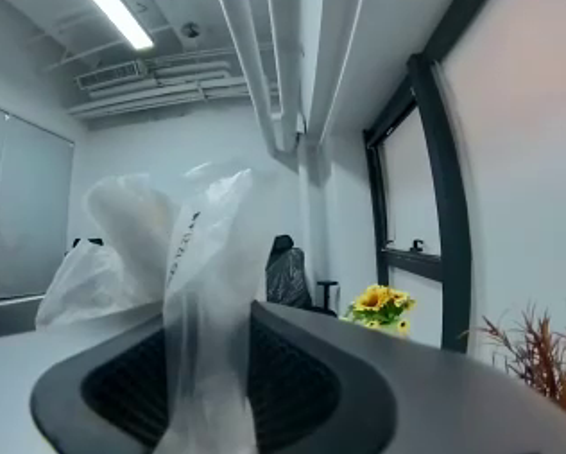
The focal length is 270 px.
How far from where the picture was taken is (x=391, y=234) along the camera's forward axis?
1.900 meters

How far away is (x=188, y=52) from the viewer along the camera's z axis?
262.4 cm

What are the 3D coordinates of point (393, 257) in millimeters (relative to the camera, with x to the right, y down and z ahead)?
(715, 208, 1799)

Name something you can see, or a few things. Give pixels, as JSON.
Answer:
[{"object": "clear wrap", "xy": [172, 271]}]

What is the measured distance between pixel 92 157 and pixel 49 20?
189.6cm

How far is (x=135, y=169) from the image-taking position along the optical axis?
3093mm

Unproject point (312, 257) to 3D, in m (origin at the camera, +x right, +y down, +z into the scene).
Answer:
(0.279, 0.288, 2.642)

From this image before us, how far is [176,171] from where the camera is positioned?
10.198ft

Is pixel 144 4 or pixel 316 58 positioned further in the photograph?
pixel 144 4

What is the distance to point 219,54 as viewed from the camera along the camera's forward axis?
268.6 centimetres

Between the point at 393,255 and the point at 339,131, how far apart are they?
96.3 cm

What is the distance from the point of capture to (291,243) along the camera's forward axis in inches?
107.30

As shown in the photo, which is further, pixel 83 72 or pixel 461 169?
pixel 83 72

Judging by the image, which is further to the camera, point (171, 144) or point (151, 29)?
point (171, 144)

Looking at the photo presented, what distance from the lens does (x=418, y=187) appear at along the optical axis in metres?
1.420

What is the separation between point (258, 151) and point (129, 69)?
1902 millimetres

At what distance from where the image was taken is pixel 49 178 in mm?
2591

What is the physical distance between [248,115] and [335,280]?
218.2 centimetres
